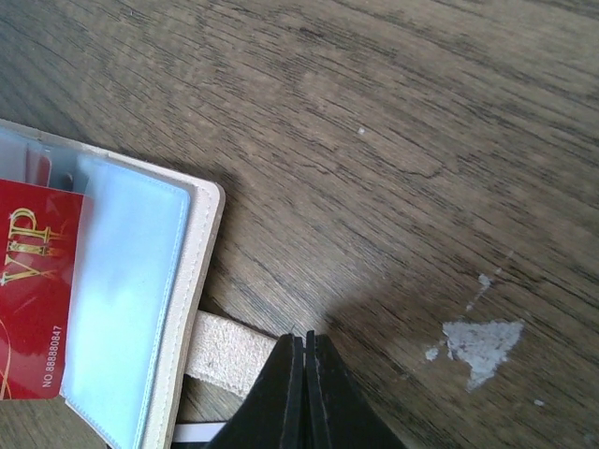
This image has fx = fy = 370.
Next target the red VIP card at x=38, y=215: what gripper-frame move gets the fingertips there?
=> For the jaws to reach the red VIP card at x=38, y=215, they need to travel 0.093 m to the left, 0.021 m up and 0.043 m forward.
